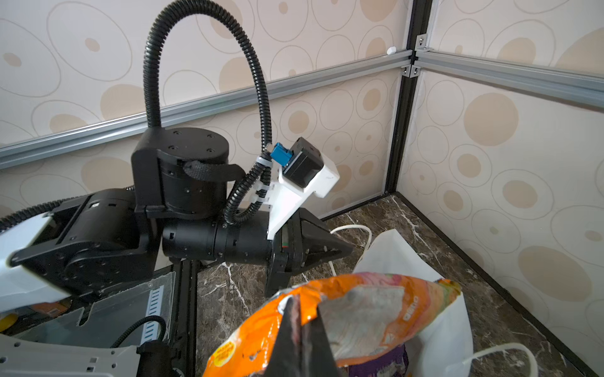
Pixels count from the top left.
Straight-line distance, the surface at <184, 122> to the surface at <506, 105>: 655 millimeters.
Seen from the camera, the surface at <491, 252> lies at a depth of 531 millimeters.
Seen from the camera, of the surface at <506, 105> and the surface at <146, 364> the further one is the surface at <506, 105>.
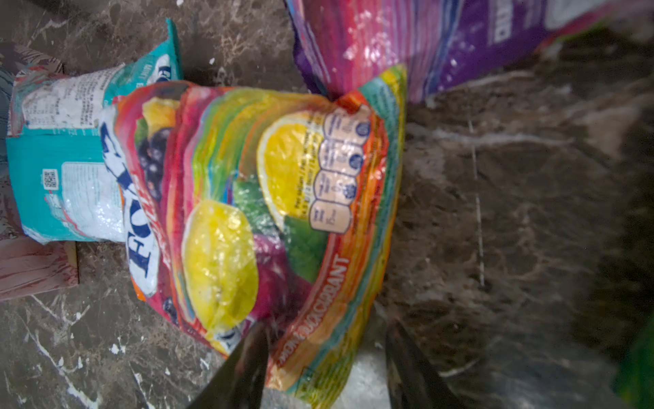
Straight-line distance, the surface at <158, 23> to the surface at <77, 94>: 75 millimeters.
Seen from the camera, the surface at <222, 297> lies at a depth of 77 millimeters.
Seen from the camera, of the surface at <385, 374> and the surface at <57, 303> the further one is the surface at <57, 303>.
